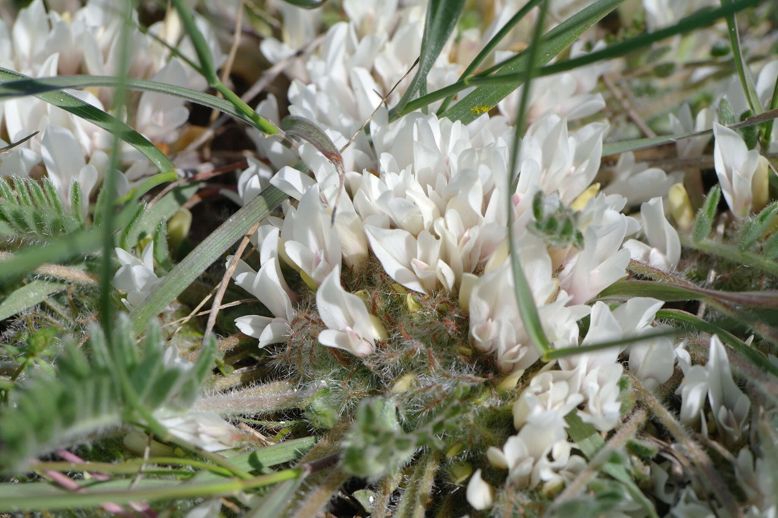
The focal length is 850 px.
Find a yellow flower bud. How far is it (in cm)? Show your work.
Position in the image: (681, 207)
Endpoints: (675, 184), (687, 229)
Size in pixels = √((687 − 675)² + (229 − 184)²) = 47 px
Physical size ≈ 1.2 cm
Distance = focal length × physical size / size in pixels = 850 × 1.2 / 47 = 21.7 cm
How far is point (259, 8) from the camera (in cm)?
26.8
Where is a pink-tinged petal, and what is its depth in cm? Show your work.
Position in the image: (395, 254)
Endpoints: (370, 225), (422, 292)
Size in pixels = √((422 − 370)² + (292 − 225)²) = 85 px
Physical size ≈ 1.8 cm
Distance = focal length × physical size / size in pixels = 850 × 1.8 / 85 = 18.0 cm
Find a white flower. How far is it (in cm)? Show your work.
Position in the image: (725, 393)
Endpoints: (711, 337), (737, 440)
Size in pixels = √((737 − 711)² + (440 − 337)²) = 106 px
Physical size ≈ 2.1 cm
Distance = focal length × physical size / size in pixels = 850 × 2.1 / 106 = 16.8 cm
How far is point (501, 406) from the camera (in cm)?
17.5
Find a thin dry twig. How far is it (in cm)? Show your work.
Position in the image: (226, 281)
Endpoints: (203, 340), (261, 220)
Size in pixels = √((261 − 203)² + (340 − 220)²) = 133 px
Physical size ≈ 2.9 cm
Distance = focal length × physical size / size in pixels = 850 × 2.9 / 133 = 18.5 cm
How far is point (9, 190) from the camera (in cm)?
19.2
